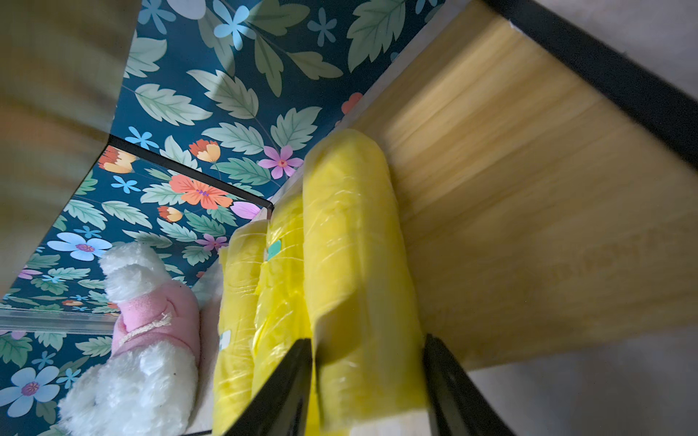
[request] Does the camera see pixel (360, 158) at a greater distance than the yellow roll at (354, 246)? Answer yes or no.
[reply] Yes
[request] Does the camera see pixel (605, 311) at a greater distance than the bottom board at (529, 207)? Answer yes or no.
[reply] No
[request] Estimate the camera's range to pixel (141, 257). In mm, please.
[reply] 399 mm
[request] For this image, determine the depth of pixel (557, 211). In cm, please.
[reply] 9.7 cm
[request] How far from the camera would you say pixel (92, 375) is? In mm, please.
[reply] 269 mm
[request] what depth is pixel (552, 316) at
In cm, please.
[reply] 8.9 cm
